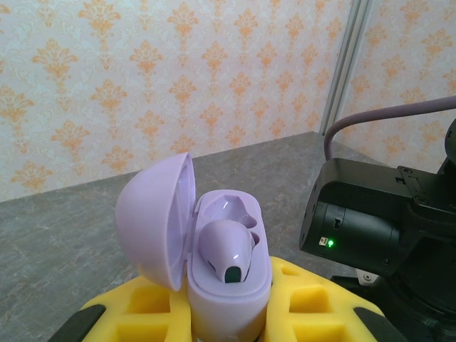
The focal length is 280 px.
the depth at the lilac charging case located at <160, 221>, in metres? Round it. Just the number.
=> 0.06
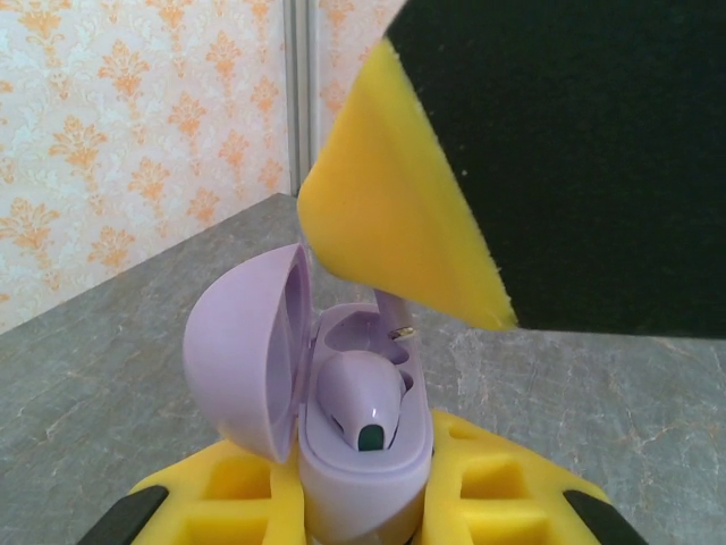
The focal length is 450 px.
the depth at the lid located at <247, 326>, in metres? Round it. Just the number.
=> 0.06
